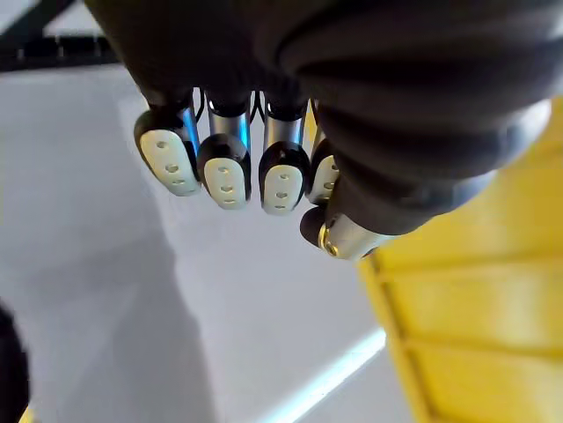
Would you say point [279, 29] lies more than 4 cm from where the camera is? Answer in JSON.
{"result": true}
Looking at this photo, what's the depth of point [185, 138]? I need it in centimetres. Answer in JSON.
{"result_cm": 10.7}
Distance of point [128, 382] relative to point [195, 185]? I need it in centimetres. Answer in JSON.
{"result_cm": 17.2}
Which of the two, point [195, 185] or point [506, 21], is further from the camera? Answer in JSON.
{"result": "point [195, 185]"}
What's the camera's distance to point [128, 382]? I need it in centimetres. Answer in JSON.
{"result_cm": 19.9}
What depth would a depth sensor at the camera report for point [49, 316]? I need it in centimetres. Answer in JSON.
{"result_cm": 18.7}
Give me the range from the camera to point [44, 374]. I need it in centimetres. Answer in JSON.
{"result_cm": 17.6}
